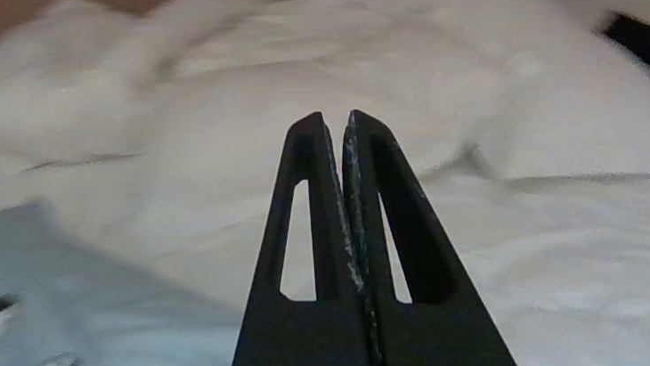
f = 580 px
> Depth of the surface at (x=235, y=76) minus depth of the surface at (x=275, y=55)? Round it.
About -28 centimeters.
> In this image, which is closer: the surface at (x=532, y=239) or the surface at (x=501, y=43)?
The surface at (x=532, y=239).
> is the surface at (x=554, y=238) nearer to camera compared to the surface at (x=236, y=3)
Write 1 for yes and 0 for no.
1
